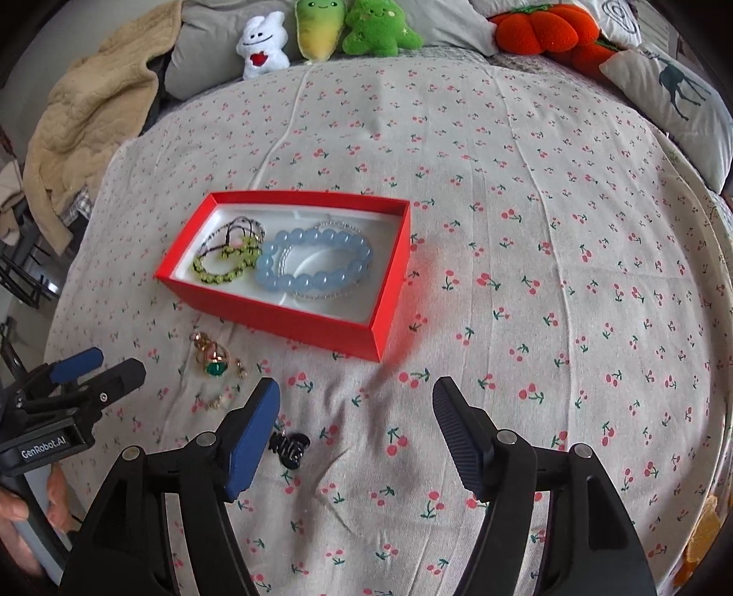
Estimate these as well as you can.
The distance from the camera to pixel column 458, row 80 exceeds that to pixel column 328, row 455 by 4.9 inches.
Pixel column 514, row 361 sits 6.5 inches from the camera.
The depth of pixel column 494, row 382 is 6.4 inches.
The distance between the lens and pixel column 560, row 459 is 2.4 inches.
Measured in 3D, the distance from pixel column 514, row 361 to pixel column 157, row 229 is 16.3 inches.
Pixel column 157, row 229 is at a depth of 11.5 inches.
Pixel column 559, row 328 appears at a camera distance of 6.5 inches.
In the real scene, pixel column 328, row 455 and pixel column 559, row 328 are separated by 7.2 inches, point to point.
